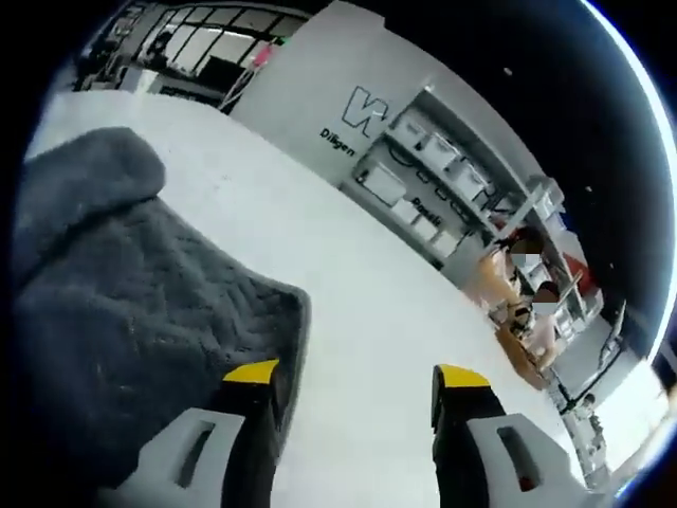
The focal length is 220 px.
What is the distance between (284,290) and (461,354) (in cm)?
37.8

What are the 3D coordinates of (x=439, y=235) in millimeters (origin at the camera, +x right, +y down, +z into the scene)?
(920, -301, 2208)

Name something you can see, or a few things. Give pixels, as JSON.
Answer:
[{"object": "towel", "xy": [116, 307]}]

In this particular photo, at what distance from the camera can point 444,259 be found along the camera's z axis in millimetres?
2093

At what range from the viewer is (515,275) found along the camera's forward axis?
1.116 m

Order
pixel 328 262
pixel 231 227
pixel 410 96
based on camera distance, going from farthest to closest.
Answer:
pixel 410 96, pixel 328 262, pixel 231 227

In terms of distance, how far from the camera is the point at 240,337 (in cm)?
13.5

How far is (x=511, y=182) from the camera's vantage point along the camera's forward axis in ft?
5.786

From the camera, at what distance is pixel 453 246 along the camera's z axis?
7.304 ft

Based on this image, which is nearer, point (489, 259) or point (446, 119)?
point (489, 259)

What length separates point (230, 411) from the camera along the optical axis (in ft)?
0.212

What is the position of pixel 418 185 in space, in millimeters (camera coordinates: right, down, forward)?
(756, -889, 2353)

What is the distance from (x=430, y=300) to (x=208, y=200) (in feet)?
1.615

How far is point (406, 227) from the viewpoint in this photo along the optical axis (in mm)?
2037

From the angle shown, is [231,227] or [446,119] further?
[446,119]

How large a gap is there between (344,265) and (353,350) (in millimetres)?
165

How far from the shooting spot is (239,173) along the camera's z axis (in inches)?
14.07

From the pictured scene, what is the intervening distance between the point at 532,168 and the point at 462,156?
1150mm
